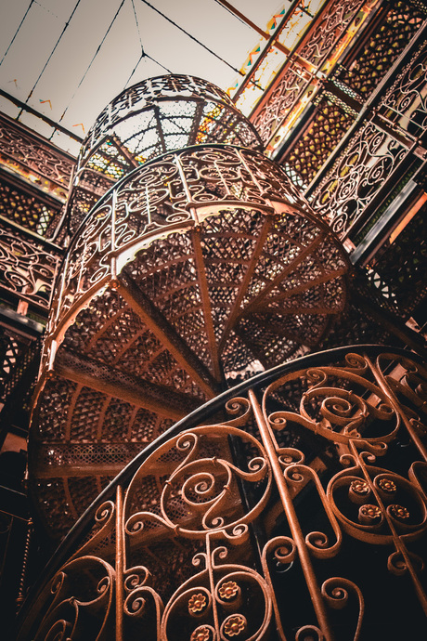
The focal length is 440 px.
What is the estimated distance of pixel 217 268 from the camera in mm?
4430

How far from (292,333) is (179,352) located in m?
1.34

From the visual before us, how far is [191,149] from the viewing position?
4.38 meters

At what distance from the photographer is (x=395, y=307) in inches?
167

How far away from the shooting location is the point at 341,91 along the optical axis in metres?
5.79

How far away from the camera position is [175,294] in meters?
4.03

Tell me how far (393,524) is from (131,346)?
104 inches

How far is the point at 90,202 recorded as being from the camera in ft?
22.5

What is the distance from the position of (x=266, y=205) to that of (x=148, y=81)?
4115 millimetres

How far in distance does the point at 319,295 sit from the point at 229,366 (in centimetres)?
132

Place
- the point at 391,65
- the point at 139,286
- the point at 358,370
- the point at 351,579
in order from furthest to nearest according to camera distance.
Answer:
the point at 391,65
the point at 139,286
the point at 351,579
the point at 358,370

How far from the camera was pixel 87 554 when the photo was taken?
7.06ft

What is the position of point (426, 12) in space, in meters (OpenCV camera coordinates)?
(2.74, -3.96, 5.70)

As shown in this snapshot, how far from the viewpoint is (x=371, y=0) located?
243 inches

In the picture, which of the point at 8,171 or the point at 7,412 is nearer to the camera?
the point at 7,412

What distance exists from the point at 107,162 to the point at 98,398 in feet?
15.2

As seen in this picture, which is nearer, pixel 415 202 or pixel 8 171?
pixel 415 202

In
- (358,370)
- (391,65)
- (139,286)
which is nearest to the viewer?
(358,370)

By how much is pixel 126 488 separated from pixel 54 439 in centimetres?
163

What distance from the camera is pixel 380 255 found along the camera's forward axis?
4305mm

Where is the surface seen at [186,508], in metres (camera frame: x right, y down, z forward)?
(-0.25, 1.71, 4.04)

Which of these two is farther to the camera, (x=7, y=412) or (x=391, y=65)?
(x=391, y=65)

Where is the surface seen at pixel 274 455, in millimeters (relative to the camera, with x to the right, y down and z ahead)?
(268, 595, 1950)
